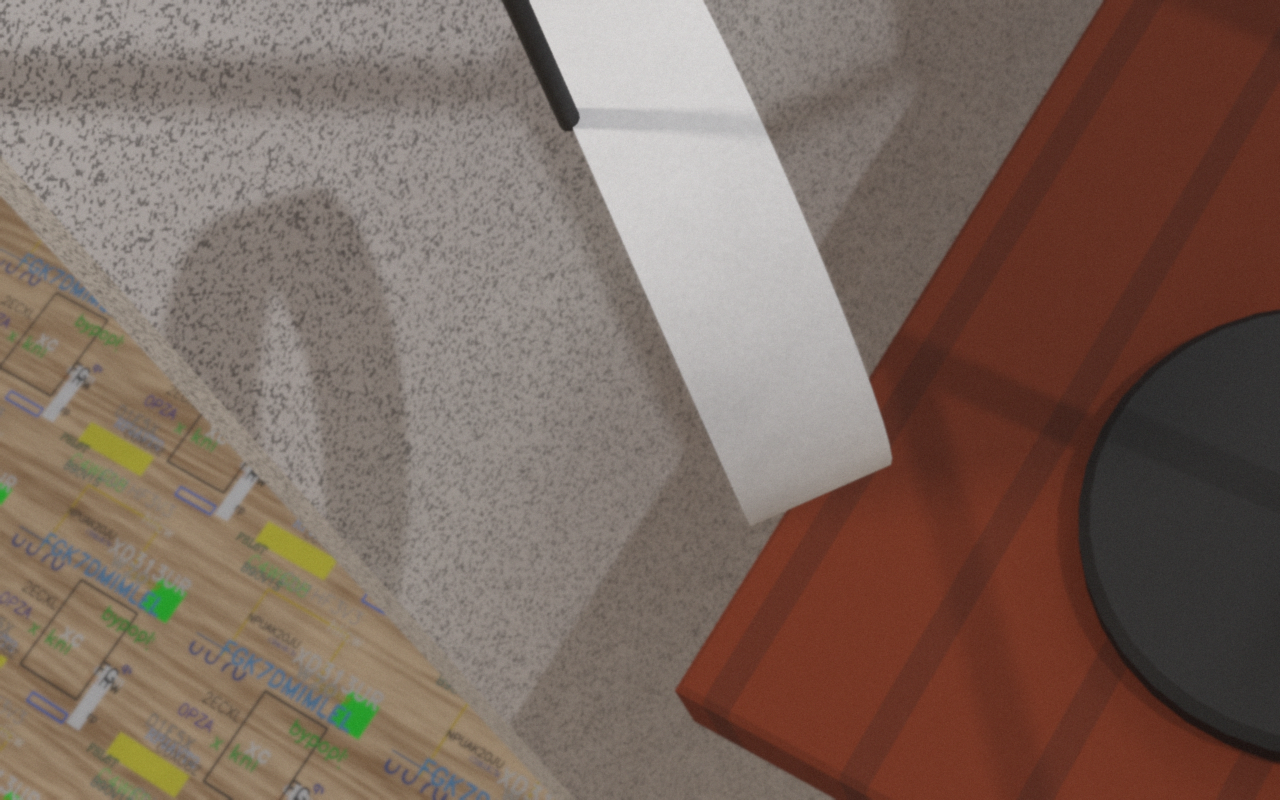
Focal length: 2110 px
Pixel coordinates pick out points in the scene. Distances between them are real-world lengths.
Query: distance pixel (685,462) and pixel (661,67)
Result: 47.2cm
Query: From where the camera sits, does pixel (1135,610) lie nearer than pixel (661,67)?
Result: no
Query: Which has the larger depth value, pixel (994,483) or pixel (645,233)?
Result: pixel (994,483)
